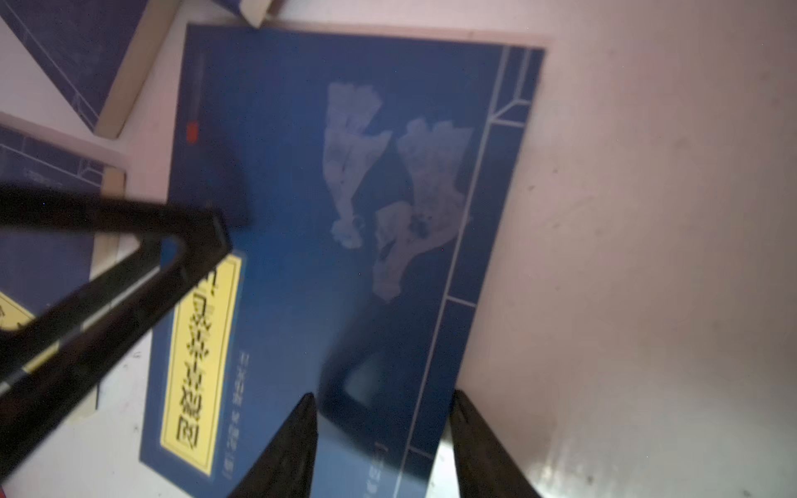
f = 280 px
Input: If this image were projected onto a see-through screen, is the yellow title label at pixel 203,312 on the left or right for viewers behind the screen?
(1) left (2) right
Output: 2
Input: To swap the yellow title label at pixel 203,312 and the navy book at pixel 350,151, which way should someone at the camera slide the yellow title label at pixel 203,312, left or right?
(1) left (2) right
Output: 2
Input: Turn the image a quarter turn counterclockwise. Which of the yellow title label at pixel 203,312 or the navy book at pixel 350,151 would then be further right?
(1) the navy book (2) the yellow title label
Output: 2
